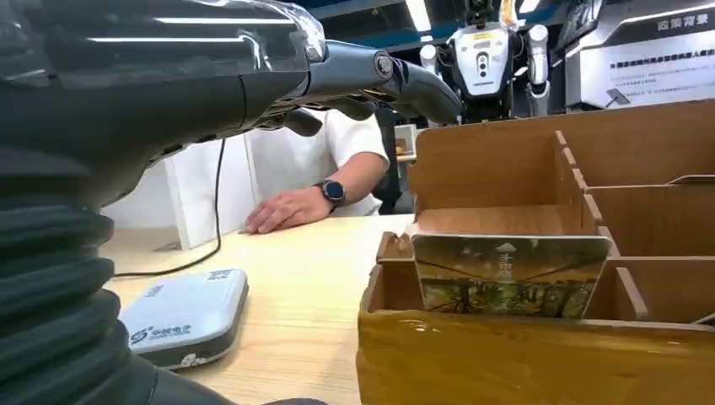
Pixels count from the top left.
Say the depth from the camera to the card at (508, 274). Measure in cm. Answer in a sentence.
The camera is separated from the card at (508, 274) by 11.5 cm.
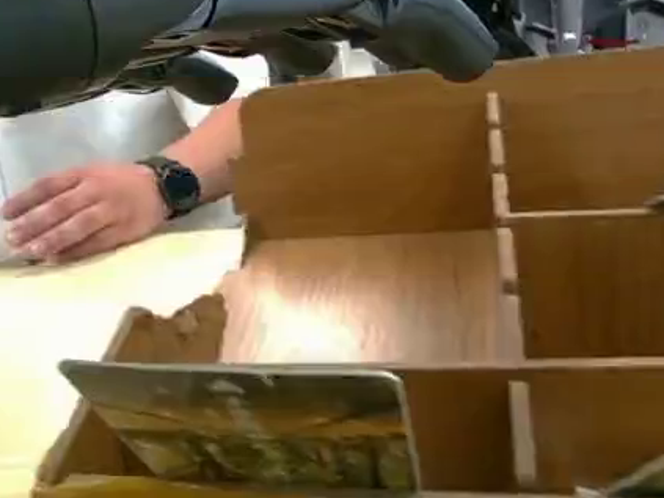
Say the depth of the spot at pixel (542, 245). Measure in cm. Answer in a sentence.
The camera is separated from the spot at pixel (542, 245) by 18.6 cm.
